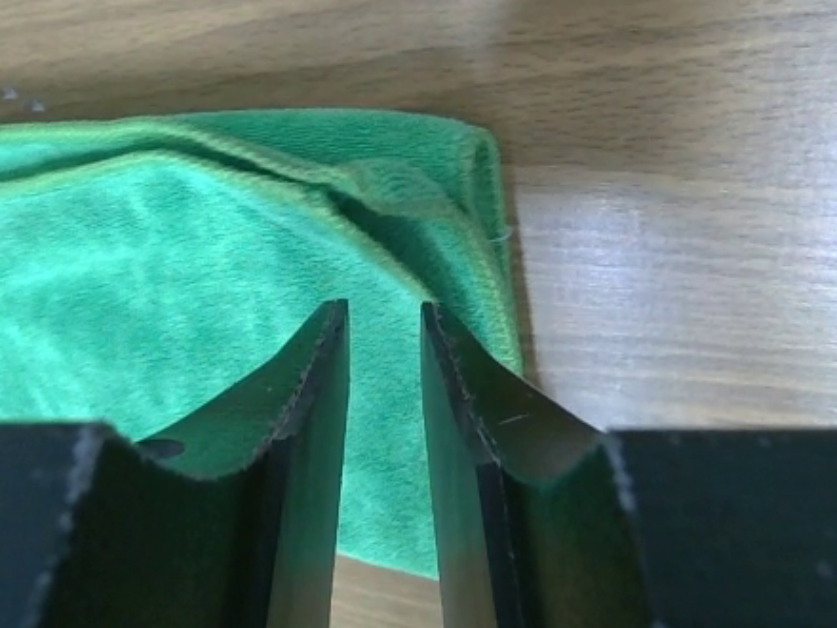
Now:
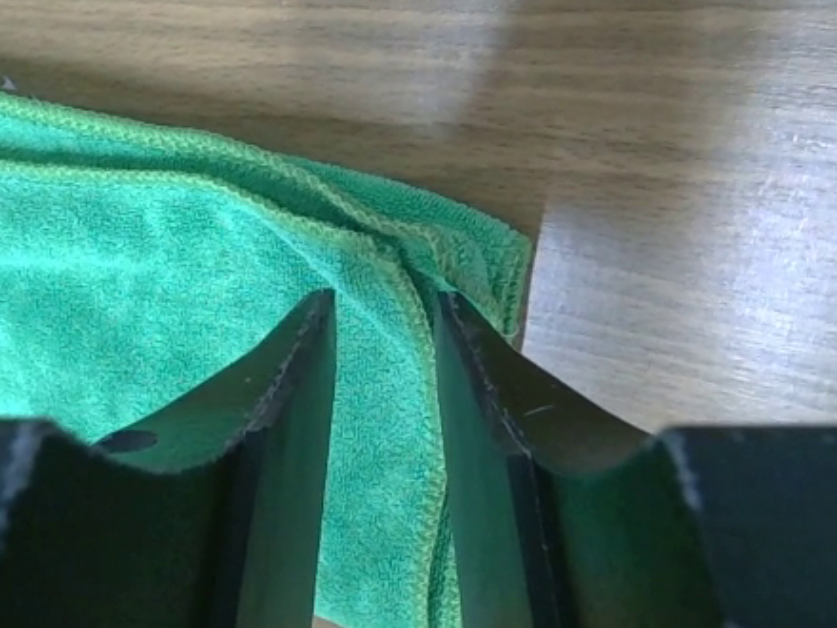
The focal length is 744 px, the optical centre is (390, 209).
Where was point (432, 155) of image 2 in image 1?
[403, 85]
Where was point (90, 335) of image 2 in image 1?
[122, 331]
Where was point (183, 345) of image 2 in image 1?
[203, 320]
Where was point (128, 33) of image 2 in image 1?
[102, 21]
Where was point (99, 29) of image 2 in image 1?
[77, 22]
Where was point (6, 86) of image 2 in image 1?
[9, 97]
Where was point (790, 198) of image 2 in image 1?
[773, 61]
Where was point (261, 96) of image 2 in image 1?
[233, 58]
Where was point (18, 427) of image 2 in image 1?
on the gripper
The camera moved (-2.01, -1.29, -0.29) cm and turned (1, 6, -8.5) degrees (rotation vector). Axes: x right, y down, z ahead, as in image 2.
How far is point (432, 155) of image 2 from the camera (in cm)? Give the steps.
Same point in image 1: (403, 85)
Lens distortion: small
Without the rotation = (403, 85) rotated by (-1, -6, 8.5) degrees = (343, 96)
Parallax in x = 343 − 432 = -89 px
Pixels from centre = 343 − 390 = -47 px
Depth = (focal length × move right − pixels from centre × move ahead) ÷ parallax = (744 × (-2.01) − (-47) × (-0.29)) ÷ (-89) = (-1495.44 − 13.63) ÷ (-89) = -1509.07 ÷ (-89) = 17.0 cm
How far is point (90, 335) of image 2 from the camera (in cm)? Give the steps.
Same point in image 1: (122, 331)
Lens distortion: small
Without the rotation = (122, 331) rotated by (-1, -6, 8.5) degrees = (12, 301)
Parallax in x = 12 − 90 = -78 px
Pixels from centre = 12 − 390 = -378 px
Depth = (focal length × move right − pixels from centre × move ahead) ÷ parallax = (744 × (-2.01) − (-378) × (-0.29)) ÷ (-78) = (-1495.44 − 109.62) ÷ (-78) = -1605.06 ÷ (-78) = 20.6 cm
